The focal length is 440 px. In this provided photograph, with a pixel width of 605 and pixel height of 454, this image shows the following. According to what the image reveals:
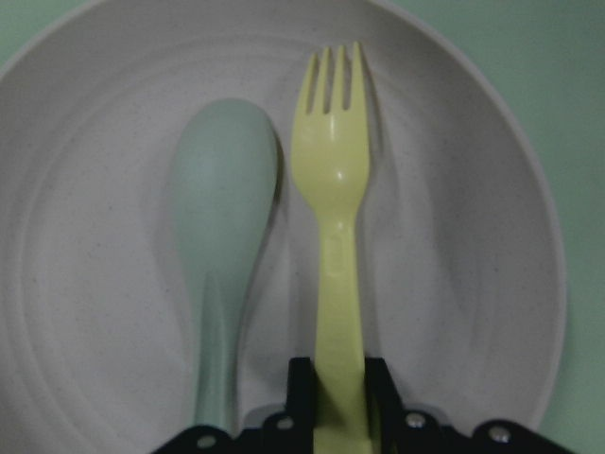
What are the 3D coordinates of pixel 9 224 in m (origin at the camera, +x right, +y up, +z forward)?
(-0.098, 0.001, 0.146)

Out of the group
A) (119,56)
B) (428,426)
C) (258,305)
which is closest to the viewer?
(428,426)

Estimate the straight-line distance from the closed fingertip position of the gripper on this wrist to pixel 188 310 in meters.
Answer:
0.061

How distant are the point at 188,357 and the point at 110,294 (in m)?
0.037

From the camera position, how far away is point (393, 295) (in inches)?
6.22

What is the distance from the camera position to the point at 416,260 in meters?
0.157

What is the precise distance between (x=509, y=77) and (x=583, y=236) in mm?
63

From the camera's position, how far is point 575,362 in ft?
0.514

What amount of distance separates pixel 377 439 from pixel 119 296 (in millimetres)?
101

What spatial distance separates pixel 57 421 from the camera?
156 millimetres

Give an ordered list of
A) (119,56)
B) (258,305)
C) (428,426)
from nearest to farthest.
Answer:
1. (428,426)
2. (119,56)
3. (258,305)

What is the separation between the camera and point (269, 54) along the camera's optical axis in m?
0.148

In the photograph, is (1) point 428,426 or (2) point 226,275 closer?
(1) point 428,426

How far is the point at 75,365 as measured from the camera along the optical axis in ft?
0.515

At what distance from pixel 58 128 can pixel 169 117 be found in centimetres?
3.6

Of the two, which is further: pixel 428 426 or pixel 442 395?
pixel 442 395

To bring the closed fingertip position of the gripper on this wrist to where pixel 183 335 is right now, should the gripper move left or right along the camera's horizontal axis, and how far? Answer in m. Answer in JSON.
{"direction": "left", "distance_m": 0.056}

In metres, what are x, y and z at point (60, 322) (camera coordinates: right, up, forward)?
(-0.086, -0.033, 0.155)

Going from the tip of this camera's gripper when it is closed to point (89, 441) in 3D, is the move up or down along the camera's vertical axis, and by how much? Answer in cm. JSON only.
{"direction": "down", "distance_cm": 2.0}

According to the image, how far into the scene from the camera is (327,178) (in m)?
0.146

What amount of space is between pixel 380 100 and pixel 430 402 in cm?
10.8

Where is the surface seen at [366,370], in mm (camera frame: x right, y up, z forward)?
(21, -48, 147)

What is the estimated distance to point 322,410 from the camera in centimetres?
13.9

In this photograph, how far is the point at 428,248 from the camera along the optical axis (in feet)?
0.515

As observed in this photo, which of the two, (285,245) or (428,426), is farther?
(285,245)

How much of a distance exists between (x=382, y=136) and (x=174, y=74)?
74 mm

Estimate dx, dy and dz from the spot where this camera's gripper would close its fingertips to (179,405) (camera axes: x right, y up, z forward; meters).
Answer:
(-0.058, -0.007, 0.001)
